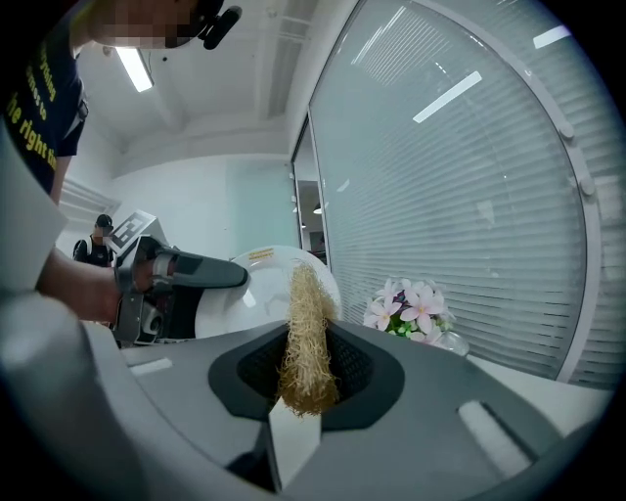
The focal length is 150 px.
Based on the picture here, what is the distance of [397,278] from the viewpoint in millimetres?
492

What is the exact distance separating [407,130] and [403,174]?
0.152 meters

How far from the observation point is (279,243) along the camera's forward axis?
1.875 meters

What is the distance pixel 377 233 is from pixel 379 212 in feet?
0.278

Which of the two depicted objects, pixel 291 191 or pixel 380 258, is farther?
pixel 291 191

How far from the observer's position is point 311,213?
7.069ft

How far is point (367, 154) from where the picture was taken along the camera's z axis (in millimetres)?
562

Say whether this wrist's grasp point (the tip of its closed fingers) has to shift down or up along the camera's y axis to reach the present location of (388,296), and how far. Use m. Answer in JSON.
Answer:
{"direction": "down", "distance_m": 0.038}

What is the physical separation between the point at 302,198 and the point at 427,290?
2.029m

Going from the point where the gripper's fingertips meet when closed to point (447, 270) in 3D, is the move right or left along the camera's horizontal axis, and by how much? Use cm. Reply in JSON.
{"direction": "right", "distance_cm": 37.2}

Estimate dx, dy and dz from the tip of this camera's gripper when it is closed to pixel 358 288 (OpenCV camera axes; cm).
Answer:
(24.9, 16.3, 63.2)

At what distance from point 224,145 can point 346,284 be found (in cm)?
256.0

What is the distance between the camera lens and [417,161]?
14.18 inches

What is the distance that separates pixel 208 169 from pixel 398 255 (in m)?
2.330

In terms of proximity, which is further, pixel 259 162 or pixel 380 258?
pixel 259 162

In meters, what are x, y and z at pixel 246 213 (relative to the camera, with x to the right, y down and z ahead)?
(-0.829, -0.422, 1.766)

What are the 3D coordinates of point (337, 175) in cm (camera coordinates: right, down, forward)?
(15.2, -42.3, 81.9)

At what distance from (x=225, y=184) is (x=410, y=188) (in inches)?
80.57

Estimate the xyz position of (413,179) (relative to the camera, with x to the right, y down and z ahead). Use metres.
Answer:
(0.316, -0.211, 0.387)

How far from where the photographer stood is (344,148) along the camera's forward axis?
710 millimetres

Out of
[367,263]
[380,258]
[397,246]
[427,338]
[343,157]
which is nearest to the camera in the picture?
[427,338]

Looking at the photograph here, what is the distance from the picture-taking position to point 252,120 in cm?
194.9

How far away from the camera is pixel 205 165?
5.327 feet

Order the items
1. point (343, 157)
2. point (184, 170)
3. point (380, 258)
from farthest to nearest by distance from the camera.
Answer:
point (184, 170) > point (343, 157) > point (380, 258)

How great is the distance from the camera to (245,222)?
175.9 cm

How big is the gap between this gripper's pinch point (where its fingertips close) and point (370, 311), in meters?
0.208

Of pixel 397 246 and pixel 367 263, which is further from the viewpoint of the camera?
pixel 367 263
